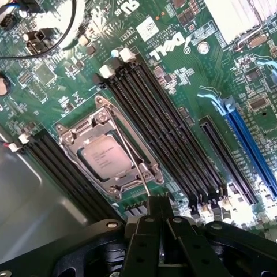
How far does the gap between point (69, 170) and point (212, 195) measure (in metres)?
0.149

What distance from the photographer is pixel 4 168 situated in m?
0.233

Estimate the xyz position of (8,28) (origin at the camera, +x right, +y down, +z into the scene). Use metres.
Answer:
(-0.107, -0.091, 0.188)

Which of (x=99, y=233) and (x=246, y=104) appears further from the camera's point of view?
(x=246, y=104)

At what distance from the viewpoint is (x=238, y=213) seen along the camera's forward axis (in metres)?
0.217

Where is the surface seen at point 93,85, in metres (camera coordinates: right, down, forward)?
(-0.038, -0.045, 0.194)

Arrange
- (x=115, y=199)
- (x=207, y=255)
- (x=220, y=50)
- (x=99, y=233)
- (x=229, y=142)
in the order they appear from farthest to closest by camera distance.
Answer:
(x=115, y=199) → (x=229, y=142) → (x=220, y=50) → (x=99, y=233) → (x=207, y=255)

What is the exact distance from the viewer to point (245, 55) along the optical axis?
15.4 cm

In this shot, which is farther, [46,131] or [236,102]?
[46,131]

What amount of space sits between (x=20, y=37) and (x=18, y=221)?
0.170 metres

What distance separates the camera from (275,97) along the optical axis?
0.161 metres

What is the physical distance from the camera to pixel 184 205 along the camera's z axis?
230 mm

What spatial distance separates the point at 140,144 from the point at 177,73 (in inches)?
2.77

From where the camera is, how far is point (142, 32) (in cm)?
16.4

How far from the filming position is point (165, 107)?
180mm

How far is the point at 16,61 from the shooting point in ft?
0.668

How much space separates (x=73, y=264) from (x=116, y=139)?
0.422 feet
